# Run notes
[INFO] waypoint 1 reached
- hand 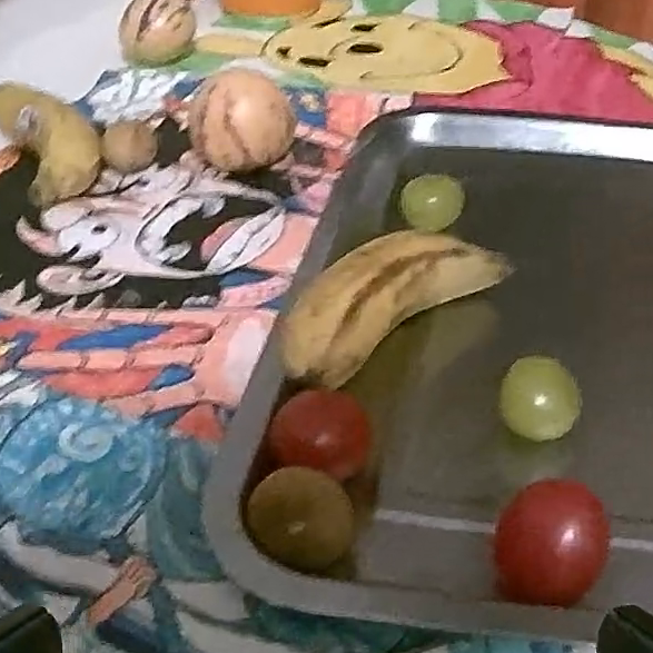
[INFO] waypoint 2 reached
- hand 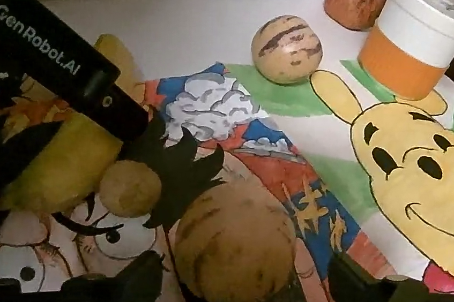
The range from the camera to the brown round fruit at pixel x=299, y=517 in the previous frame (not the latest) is 0.216 meters.
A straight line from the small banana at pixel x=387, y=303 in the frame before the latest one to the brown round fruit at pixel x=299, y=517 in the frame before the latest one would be 0.086 meters long.
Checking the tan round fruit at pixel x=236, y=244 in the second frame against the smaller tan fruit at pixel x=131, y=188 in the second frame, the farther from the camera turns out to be the smaller tan fruit.
